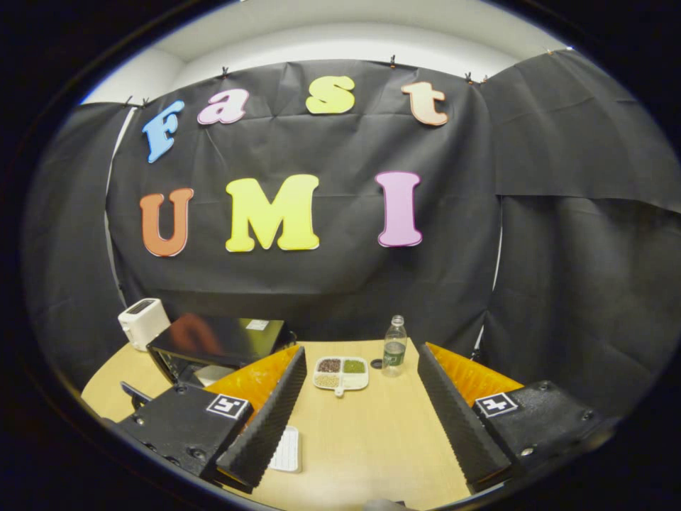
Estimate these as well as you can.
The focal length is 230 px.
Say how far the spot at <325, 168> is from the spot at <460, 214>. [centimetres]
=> 53.5
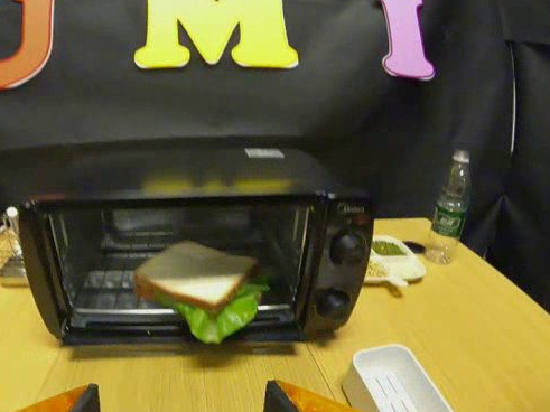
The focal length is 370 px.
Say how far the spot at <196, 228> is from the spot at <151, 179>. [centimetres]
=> 15.4
